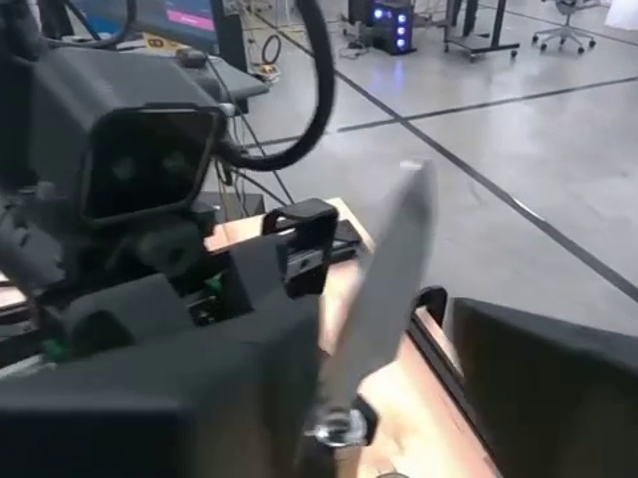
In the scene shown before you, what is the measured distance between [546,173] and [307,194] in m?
1.463

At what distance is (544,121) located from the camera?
3130mm

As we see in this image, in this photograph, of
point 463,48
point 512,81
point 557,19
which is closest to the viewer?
point 512,81

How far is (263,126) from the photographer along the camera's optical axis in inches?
125.82

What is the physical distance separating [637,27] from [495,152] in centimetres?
349.3

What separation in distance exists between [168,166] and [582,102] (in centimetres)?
403.7

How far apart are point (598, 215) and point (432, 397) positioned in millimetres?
2222

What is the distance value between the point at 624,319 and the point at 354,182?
4.956 feet

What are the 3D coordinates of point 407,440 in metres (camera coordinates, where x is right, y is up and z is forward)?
(0.092, -0.210, 0.445)

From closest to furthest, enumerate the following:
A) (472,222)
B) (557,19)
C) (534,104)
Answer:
(472,222) → (534,104) → (557,19)

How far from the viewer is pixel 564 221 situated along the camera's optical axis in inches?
85.92

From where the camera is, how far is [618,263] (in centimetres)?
192.4

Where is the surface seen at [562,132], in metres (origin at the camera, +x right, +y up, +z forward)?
(1.742, 0.765, 2.982)

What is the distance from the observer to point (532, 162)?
2.666m

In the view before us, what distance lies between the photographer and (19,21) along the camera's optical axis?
0.167 metres

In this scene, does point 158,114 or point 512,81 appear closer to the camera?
point 158,114

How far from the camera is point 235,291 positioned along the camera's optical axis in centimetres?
14.4

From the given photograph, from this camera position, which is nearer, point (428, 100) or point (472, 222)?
point (472, 222)

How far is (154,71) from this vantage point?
14.5 centimetres

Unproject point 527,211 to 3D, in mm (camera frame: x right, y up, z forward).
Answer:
(1115, 146, 2253)

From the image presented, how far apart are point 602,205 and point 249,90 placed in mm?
2183

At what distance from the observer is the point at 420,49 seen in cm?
467.2

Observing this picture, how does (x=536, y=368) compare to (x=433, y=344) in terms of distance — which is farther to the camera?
(x=433, y=344)
